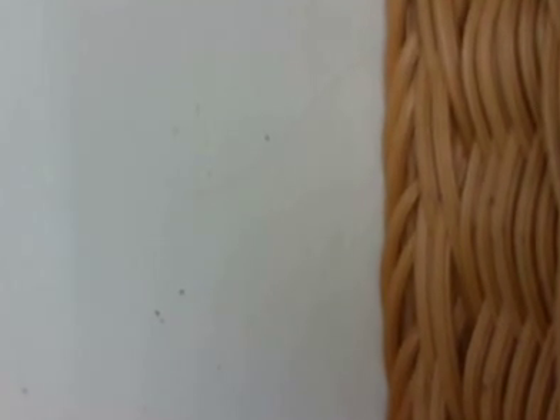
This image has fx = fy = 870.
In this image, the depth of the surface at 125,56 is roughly 13 centimeters.
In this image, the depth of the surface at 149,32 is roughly 13 centimeters.
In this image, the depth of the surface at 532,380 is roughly 11 centimeters.
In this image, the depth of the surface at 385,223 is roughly 14 centimeters.
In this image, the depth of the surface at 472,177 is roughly 11 centimeters.
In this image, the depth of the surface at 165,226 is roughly 14 centimeters.
